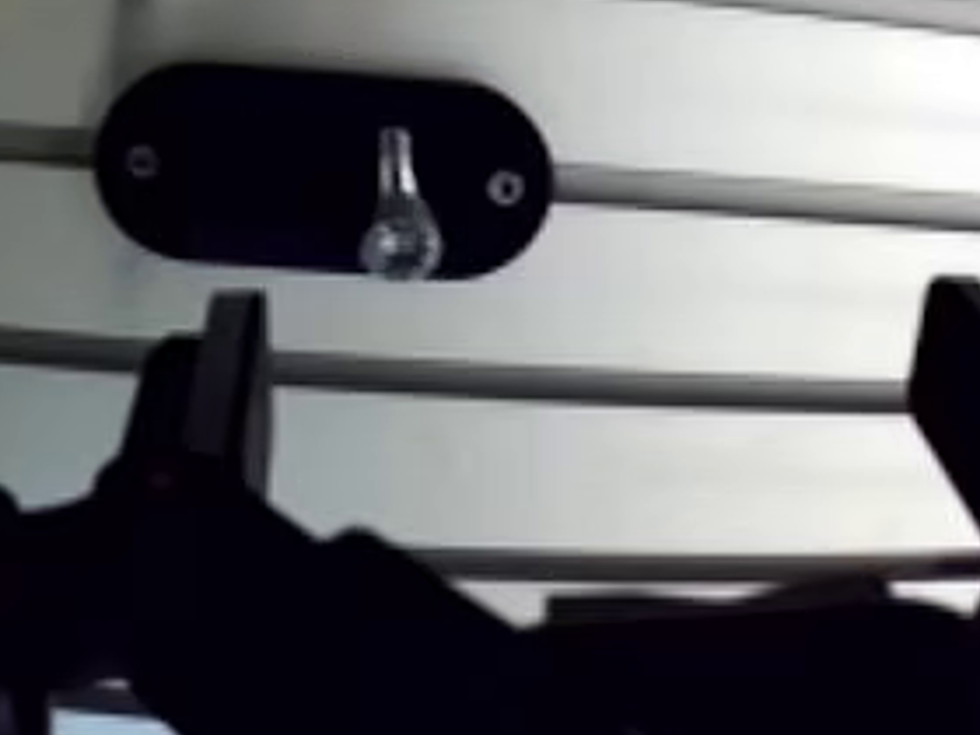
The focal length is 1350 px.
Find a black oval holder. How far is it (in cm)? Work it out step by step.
Location: (236, 145)
Endpoints: (95, 154), (552, 189)
Apparent size = √((552 − 95)² + (189 − 154)²) = 458 px
True size ≈ 10.4 cm
Depth = focal length × true size / apparent size = 1350 × 10.4 / 458 = 30.7 cm
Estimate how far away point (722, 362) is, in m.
0.325
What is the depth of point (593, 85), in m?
0.311
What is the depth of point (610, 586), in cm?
33.7
